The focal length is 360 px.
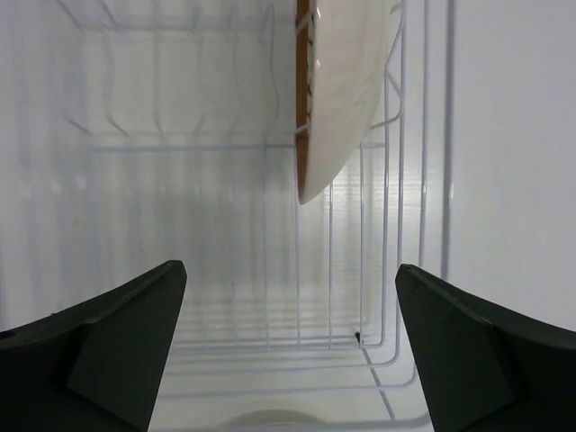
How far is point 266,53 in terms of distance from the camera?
1.095ft

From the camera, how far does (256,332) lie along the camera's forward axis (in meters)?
0.359

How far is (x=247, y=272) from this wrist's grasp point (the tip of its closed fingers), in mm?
210

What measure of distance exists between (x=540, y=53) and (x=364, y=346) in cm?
34.5

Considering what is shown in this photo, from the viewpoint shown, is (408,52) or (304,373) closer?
(408,52)

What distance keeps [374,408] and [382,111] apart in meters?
0.309

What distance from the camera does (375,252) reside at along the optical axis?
1.176 feet

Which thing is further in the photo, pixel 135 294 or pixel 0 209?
pixel 0 209

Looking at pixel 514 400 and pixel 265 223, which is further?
pixel 265 223

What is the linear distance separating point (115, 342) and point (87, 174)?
0.969 feet

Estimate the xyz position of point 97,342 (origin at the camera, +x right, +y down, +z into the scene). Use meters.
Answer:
(-0.047, 0.029, 0.083)

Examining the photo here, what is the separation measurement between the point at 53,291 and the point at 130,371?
1.019 feet

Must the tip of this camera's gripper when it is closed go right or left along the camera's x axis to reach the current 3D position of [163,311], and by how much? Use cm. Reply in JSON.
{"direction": "left", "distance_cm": 4.4}

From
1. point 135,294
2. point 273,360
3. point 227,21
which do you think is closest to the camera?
point 135,294

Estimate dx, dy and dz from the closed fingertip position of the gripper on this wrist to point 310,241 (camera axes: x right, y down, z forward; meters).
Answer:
(0.018, 0.000, 0.204)

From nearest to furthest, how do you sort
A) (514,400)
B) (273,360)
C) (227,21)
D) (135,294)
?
1. (514,400)
2. (135,294)
3. (227,21)
4. (273,360)

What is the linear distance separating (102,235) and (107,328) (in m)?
0.290

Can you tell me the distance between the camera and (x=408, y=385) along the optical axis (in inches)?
14.68

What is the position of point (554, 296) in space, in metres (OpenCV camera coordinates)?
(0.278, 0.082, 0.374)

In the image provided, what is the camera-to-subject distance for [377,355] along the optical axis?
1.215 ft

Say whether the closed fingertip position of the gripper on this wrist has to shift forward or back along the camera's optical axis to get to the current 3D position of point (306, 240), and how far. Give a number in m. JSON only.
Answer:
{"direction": "forward", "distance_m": 0.204}

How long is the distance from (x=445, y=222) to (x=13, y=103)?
42.9 centimetres

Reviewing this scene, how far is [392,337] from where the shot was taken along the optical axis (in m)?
0.369

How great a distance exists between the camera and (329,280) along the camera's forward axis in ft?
1.167

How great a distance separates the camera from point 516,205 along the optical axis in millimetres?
361

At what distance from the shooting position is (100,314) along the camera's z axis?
0.088 metres

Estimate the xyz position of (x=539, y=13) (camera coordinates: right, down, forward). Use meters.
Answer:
(0.241, -0.204, 0.345)
